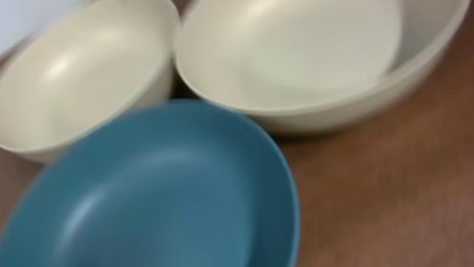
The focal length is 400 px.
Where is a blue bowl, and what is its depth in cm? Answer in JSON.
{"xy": [144, 259], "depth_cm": 27.0}
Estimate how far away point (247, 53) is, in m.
0.35
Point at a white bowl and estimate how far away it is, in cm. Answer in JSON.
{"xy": [311, 42], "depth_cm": 33.0}
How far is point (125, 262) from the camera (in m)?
0.27
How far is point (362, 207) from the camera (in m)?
0.24
